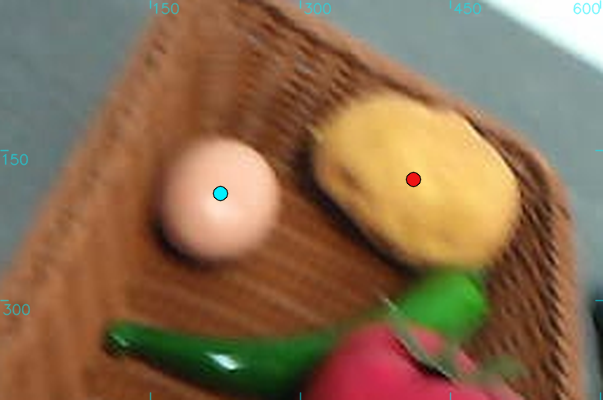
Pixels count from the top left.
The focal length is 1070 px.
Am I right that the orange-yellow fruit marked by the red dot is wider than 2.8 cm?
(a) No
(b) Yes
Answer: b
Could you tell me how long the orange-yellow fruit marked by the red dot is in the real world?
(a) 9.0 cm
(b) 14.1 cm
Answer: a
